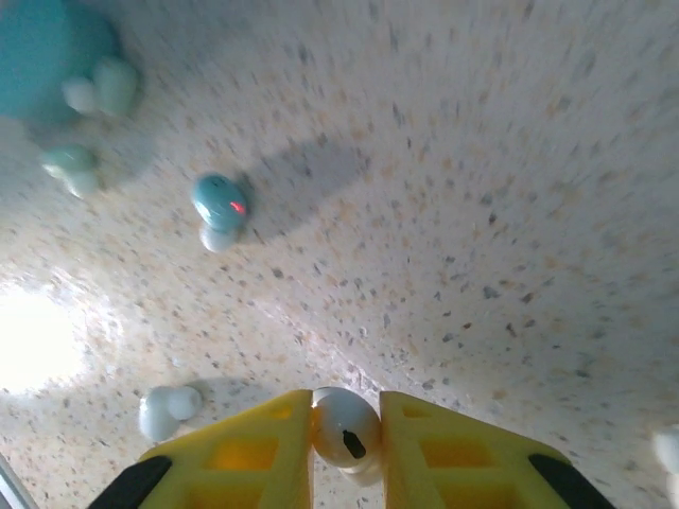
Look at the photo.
If you stretched a string from the white earbud at 342,433 straight to the bench at 509,212, how long would it be? A rough figure will do. Don't use digits. seven centimetres
In this picture, how far from the camera is the white earbud at 342,433? A rough figure will do. Don't use digits. eight centimetres
How much distance separates the camera from the spot at 347,50? A rough figure will do. Don't use digits. thirteen centimetres
The spot at 47,438 and the spot at 657,276: which one is nearer to the camera? the spot at 657,276
What's the camera depth reading for the bench at 509,212? A rough figure will do. Don't use digits. twelve centimetres
I want to know how far the spot at 268,318 is from the camera. A rough figure will do. Don't use digits. fifteen centimetres
